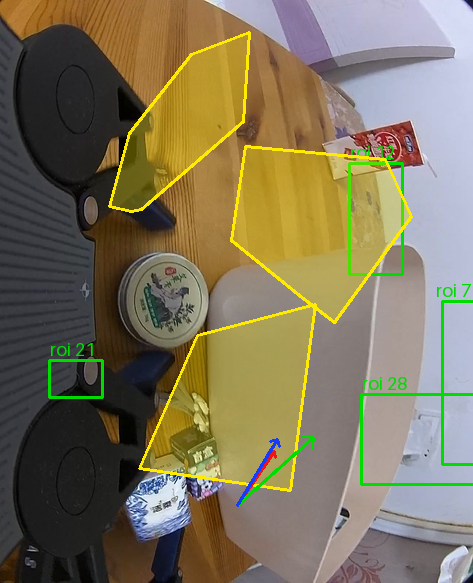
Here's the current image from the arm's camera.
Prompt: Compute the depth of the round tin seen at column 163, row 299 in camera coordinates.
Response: 14.4 cm

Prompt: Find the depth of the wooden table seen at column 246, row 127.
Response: 21.7 cm

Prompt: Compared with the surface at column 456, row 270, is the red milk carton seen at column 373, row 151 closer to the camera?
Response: Yes

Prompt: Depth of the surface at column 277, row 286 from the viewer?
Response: 13.5 cm

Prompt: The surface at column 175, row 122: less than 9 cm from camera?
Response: No

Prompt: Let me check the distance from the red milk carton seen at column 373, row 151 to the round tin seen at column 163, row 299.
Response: 30.8 cm

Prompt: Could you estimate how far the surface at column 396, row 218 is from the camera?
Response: 48.2 cm

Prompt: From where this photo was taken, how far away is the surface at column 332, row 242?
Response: 32.2 cm

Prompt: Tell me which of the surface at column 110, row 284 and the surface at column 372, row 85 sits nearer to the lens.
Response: The surface at column 110, row 284

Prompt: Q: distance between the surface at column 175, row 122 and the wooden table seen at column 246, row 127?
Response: 7.9 cm

